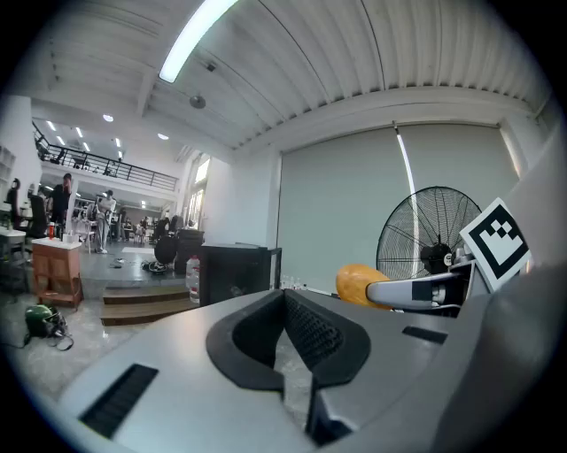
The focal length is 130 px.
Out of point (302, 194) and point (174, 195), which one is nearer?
point (302, 194)

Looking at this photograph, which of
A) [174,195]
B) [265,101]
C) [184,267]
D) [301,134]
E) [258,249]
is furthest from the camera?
[174,195]

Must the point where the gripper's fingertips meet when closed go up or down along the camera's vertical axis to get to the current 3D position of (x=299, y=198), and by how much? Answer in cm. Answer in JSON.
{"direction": "up", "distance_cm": 46.9}

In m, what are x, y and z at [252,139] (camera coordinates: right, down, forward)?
(-0.636, -1.769, 2.450)

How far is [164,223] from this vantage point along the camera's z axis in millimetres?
4750

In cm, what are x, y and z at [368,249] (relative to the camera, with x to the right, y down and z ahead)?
(103.9, 30.5, 144.2)

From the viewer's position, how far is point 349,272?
0.18 m

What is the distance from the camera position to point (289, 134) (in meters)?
2.02

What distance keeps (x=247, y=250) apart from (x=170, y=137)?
2656 millimetres

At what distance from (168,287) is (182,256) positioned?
780mm

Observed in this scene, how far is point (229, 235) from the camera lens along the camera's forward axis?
2.58 meters

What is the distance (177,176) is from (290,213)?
6.85m

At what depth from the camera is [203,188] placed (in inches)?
174.89

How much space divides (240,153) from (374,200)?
8.882ft

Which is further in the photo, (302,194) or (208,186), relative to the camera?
(208,186)

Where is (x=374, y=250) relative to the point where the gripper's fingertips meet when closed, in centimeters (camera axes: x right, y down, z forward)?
(108.4, 25.9, 129.5)

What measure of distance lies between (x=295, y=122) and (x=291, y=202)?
4.420ft

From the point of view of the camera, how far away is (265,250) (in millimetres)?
852

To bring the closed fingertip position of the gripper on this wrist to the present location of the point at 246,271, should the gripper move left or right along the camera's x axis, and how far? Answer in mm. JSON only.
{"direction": "left", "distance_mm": 255}

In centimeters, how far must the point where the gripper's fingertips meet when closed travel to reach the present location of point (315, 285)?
188.5

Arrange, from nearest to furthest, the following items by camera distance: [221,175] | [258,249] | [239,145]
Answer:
[258,249] → [239,145] → [221,175]

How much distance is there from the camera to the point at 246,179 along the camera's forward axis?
2.50m

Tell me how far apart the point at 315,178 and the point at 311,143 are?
675 millimetres

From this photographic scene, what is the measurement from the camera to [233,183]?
2.75 m

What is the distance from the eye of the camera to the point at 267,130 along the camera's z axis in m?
2.22

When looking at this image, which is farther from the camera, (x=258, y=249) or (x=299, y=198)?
(x=299, y=198)

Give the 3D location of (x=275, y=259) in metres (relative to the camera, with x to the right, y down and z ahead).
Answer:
(-0.063, 0.315, 1.179)
